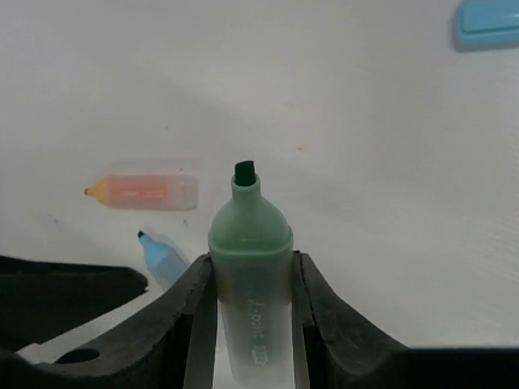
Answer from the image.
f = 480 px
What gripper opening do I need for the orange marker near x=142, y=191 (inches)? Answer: It's about 0.9in across.
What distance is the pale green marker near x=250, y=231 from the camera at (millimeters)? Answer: 126mm.
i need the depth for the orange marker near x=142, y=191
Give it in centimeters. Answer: 33.4cm from the camera.
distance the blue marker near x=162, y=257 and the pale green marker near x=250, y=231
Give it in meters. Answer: About 0.214m.
